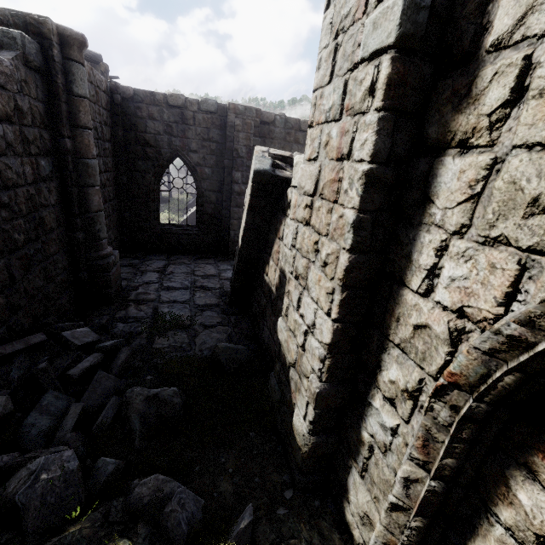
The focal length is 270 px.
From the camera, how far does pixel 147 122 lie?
32.9 ft

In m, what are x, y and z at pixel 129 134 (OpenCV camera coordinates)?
(-5.25, -5.09, 10.03)

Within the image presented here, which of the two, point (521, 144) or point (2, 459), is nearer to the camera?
point (521, 144)

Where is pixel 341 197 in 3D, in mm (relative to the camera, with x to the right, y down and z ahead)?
(580, -622, 2275)

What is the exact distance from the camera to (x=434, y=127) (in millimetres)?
1817

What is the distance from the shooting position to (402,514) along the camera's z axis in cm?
210

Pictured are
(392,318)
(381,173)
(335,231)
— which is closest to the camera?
(381,173)

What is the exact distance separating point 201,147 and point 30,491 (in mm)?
10919

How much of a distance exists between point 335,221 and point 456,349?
128 centimetres

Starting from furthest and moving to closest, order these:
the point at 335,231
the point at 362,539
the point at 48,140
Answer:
the point at 48,140
the point at 362,539
the point at 335,231

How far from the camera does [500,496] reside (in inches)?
65.3

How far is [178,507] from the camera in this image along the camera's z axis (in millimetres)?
2484

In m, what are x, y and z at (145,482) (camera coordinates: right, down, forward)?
(-1.30, 2.14, 2.77)

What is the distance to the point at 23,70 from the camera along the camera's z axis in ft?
15.0

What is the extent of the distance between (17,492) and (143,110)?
11155 millimetres

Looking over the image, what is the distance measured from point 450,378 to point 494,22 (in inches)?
78.8

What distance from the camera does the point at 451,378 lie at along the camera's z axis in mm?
1662

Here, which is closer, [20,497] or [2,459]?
[20,497]

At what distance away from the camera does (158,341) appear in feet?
20.1

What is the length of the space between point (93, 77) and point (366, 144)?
9396 millimetres

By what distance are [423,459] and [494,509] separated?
420mm

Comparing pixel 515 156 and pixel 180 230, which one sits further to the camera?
pixel 180 230

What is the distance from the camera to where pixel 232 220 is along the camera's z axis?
37.3ft
